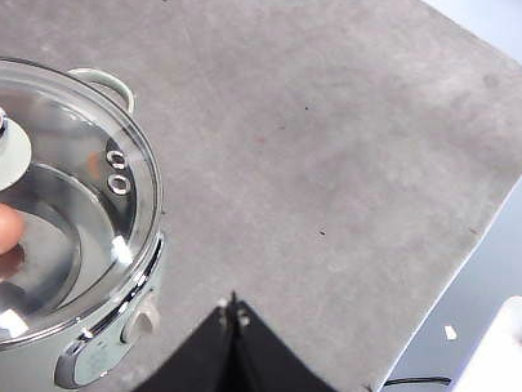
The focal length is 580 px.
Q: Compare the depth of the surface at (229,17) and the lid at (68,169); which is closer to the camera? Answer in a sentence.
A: Looking at the surface at (229,17) and the lid at (68,169), what sits nearer the lens is the lid at (68,169).
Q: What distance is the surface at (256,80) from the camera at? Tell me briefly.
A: The depth of the surface at (256,80) is 72.7 cm.
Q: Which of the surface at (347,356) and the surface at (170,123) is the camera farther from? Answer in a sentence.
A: Of the surface at (347,356) and the surface at (170,123), the more distant from the viewpoint is the surface at (170,123).
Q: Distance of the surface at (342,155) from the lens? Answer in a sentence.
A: The distance between the lens and the surface at (342,155) is 68.4 cm.
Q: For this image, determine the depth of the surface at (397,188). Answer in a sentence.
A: From the lens, the surface at (397,188) is about 67.4 cm away.
